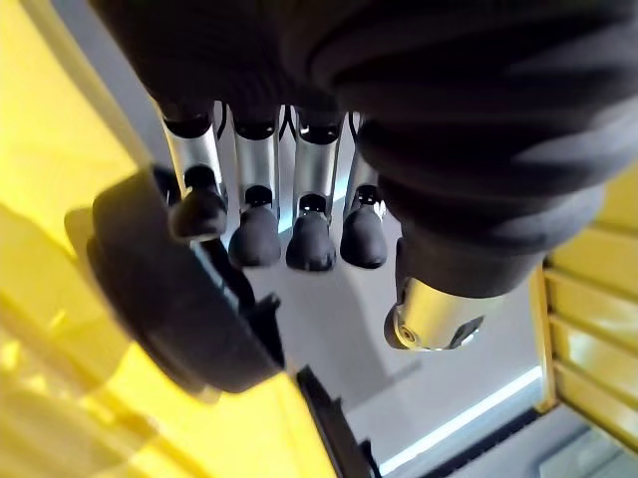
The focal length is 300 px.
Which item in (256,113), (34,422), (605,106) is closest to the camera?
(605,106)

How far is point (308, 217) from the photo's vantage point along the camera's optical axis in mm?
146

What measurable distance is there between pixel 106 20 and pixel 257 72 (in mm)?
34

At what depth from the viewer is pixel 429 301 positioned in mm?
101

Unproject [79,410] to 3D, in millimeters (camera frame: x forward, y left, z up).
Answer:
(82, 67, -44)

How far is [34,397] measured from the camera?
73mm

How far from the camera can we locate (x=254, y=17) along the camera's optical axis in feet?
0.202

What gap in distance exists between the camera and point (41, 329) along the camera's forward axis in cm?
8.1

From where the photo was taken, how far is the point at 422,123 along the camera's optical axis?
0.176 feet

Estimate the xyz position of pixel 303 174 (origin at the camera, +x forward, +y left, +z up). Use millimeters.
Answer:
(141, 11, 35)

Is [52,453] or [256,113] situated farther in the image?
[256,113]

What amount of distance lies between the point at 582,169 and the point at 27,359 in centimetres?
12.7

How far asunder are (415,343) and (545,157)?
97 millimetres

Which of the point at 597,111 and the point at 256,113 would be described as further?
the point at 256,113

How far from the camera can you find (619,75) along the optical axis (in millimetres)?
41

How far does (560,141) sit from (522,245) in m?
0.022

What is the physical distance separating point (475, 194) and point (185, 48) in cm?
7.2

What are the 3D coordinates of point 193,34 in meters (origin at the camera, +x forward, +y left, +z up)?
(0.067, 0.029, 0.048)

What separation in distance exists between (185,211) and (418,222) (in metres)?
0.094

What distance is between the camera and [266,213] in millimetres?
145

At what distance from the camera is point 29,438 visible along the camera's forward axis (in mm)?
70

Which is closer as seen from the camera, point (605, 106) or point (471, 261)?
point (605, 106)

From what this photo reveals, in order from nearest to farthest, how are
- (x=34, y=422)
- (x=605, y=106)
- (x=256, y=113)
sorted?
(x=605, y=106)
(x=34, y=422)
(x=256, y=113)
